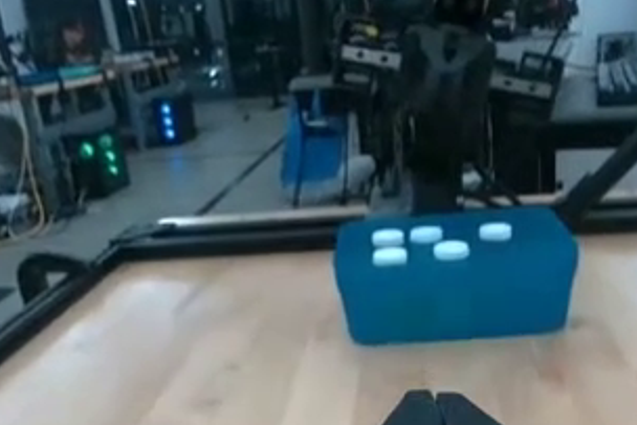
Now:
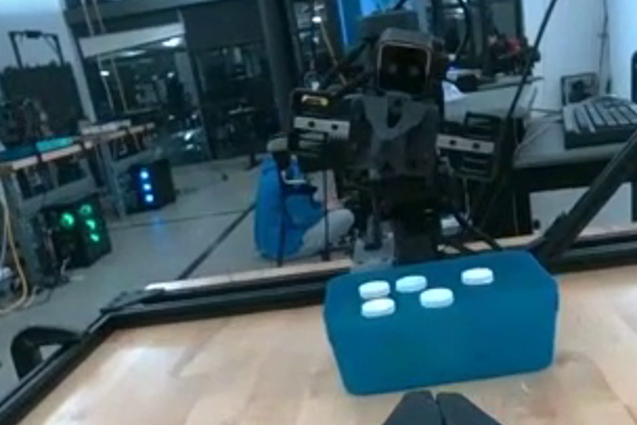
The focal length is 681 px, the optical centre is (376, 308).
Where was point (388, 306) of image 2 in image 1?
[400, 256]
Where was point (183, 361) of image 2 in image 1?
[189, 298]
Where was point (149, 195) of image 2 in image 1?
[170, 130]
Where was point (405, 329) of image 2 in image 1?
[416, 281]
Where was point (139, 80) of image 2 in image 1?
[165, 11]
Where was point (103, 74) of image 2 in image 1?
[130, 2]
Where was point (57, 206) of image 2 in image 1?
[77, 135]
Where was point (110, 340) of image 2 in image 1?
[116, 272]
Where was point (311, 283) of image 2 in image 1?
[324, 227]
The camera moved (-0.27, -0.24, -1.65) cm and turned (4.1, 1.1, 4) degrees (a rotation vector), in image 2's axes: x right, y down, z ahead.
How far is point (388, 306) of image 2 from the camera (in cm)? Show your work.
In image 1: (400, 256)
Lens distortion: small
With the camera's turn undone = (400, 256) rotated by (-4.1, -1.1, -4) degrees = (385, 304)
Disparity in x = 385 - 388 = -3 px, too small to triangulate
Depth ~ 53.8 cm
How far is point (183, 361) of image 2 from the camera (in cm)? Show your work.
In image 1: (189, 298)
Lens distortion: small
With the camera's turn undone = (189, 298) rotated by (-4.1, -1.1, -4) degrees = (176, 360)
Disparity in x = 176 - 183 = -7 px, too small to triangulate
Depth ~ 66.5 cm
